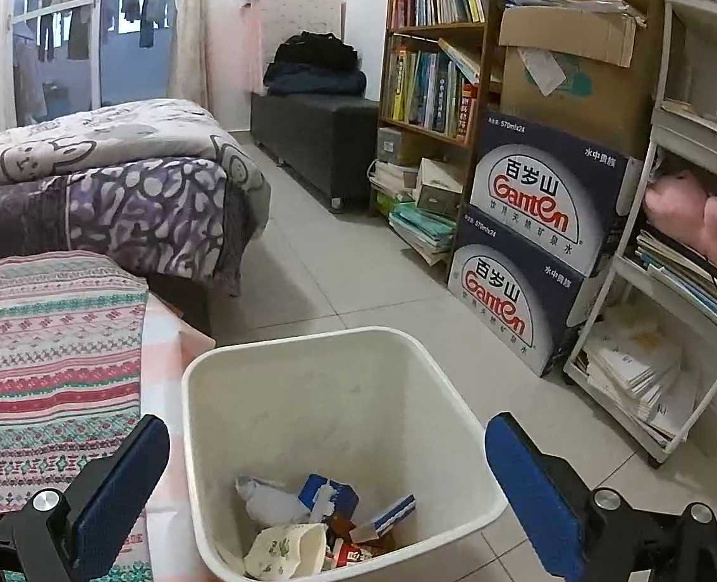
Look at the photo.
Q: Tell me whether the spot at (208, 375) is closer to the camera than the spot at (430, 313). Return a boolean.
A: true
Q: Judge whether the white bin seen at (267, 360) lies more than 70 cm away from the camera. Return a boolean.
A: false
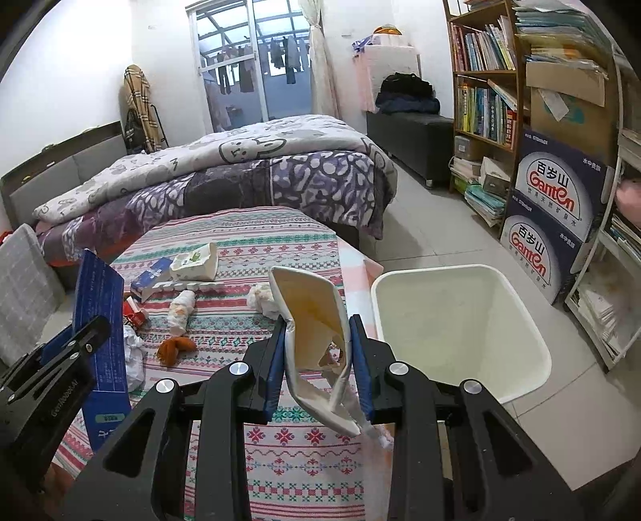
Q: Tell me whether the spot at (220, 431) is closer to the camera than the crushed paper cup seen at (317, 321). Return a boolean.
A: true
Q: Judge whether the spot at (527, 226) lies more than 120 cm away from the camera. Return a boolean.
A: false
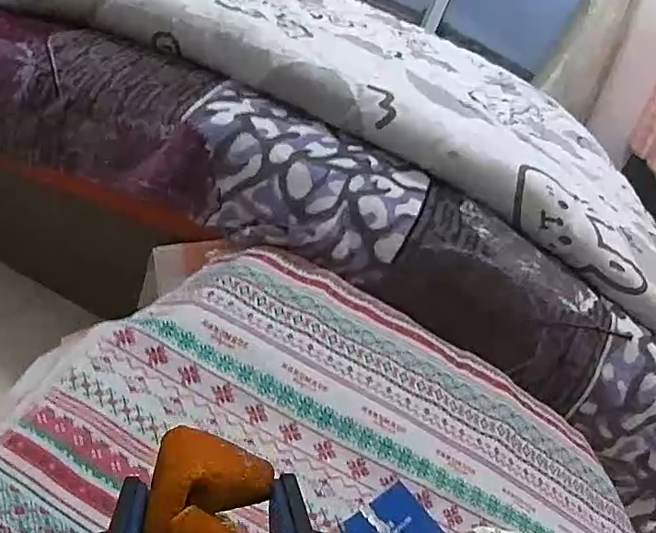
Q: Tell me whether the patterned tablecloth seen at (223, 392) is closer to the camera than the spot at (291, 512). Return a boolean.
A: false
Q: Judge whether the spot at (377, 331) lies more than 71 cm away from the camera. Return a boolean.
A: false
